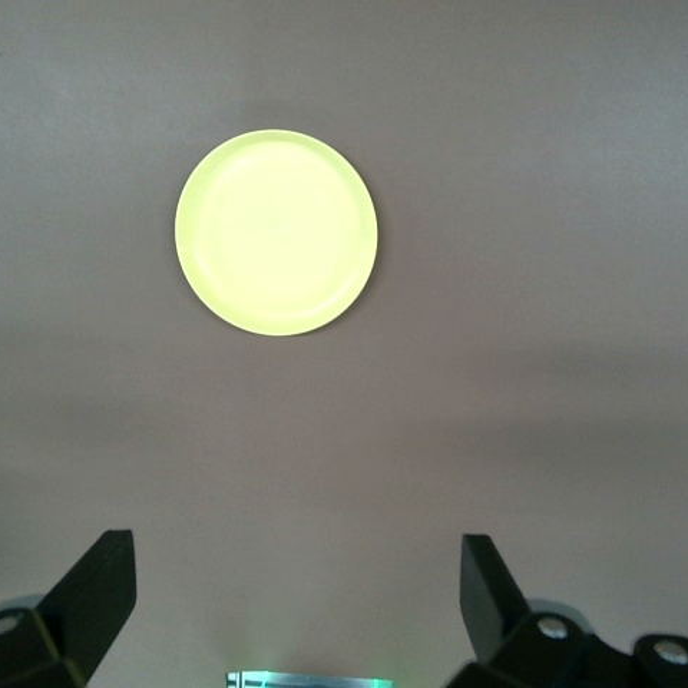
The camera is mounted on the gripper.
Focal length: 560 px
Q1. Distance between end-effector fingertips and the yellow plate at (274, 222)? Answer in cm. Return JSON.
A1. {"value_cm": 38.9}

